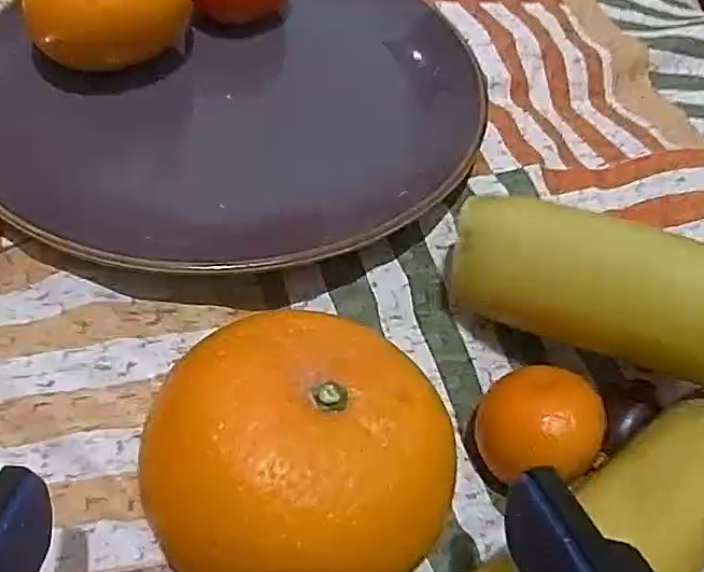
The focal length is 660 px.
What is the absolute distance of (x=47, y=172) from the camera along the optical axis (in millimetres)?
189

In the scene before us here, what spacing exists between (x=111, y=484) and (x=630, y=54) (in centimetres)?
29.9

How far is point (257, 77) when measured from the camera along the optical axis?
241mm

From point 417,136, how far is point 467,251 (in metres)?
0.063

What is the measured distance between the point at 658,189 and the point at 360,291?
0.437 ft

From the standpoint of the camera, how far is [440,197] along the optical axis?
0.644 feet

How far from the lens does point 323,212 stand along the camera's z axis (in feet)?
0.652

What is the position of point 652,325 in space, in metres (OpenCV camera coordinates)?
(0.075, 0.009, 0.152)

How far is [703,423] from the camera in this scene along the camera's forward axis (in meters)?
0.143

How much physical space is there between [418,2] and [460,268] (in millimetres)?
143

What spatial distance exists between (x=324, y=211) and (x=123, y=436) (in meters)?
0.089

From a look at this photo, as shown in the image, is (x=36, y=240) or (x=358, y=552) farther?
(x=36, y=240)

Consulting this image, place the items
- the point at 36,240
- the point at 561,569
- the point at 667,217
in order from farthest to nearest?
the point at 667,217, the point at 36,240, the point at 561,569

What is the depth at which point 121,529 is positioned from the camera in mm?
138

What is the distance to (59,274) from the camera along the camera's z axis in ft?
0.573

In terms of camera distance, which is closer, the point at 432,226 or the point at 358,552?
the point at 358,552

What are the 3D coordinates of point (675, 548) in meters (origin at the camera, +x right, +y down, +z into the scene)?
(0.071, 0.055, 0.122)

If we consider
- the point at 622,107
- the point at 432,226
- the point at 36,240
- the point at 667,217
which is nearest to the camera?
the point at 36,240

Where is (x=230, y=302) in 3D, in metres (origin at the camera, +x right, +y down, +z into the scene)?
(-0.033, 0.004, 0.181)

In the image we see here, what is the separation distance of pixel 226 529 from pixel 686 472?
0.101 meters

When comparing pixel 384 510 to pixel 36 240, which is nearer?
pixel 384 510

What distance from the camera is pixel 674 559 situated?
12.1 centimetres

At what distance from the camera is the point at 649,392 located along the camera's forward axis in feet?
0.588
